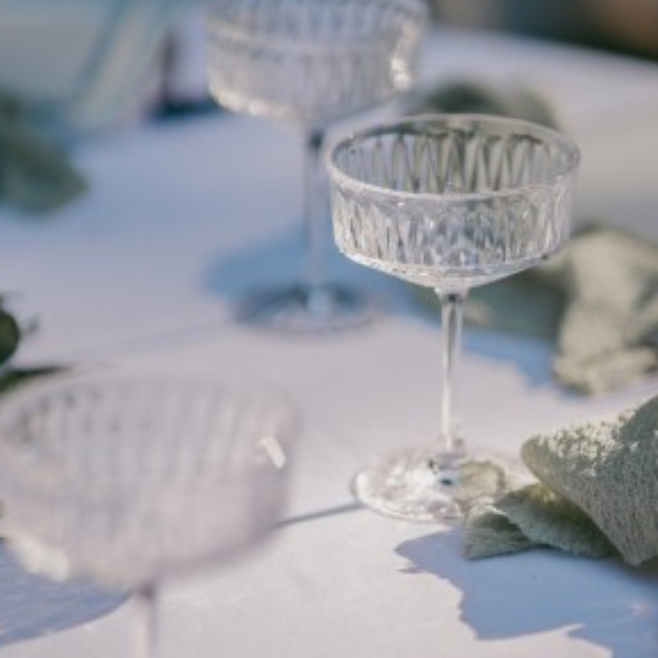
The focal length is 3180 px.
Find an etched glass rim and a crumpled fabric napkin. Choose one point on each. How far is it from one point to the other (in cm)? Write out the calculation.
Etched glass rim: pixel (162, 381), depth ≈ 110.5 cm
Crumpled fabric napkin: pixel (609, 306), depth ≈ 146.0 cm
Gap across the image ≈ 19.2 cm
Depth gap = 146.0 - 110.5 = 35.5 cm
Total distance = √(gap across the image² + depth gap²) = √(19.2² + 35.5²) = 40.4 cm
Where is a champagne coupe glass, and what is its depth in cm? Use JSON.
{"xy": [135, 533], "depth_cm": 100.3}
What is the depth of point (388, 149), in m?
1.356
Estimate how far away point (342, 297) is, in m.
1.541
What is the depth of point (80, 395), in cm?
109.3
